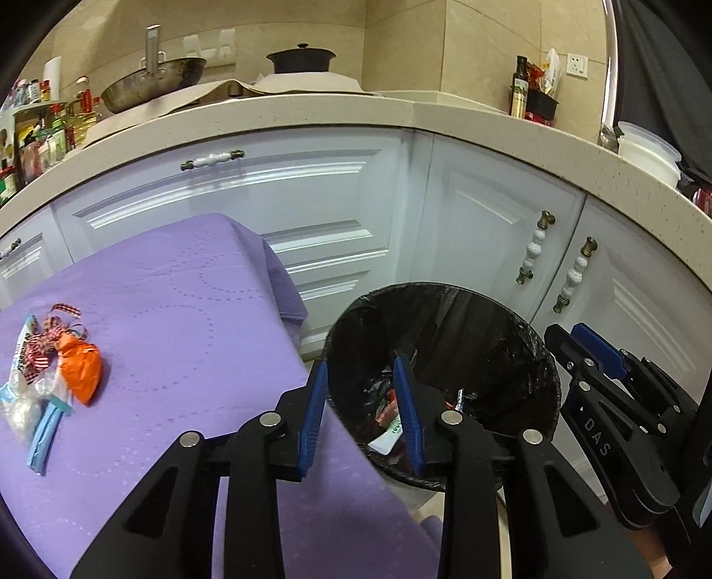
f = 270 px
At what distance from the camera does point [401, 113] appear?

46.1 cm

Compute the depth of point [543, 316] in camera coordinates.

35.5 cm

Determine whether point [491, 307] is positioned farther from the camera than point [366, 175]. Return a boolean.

false

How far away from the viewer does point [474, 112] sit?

33.1 cm

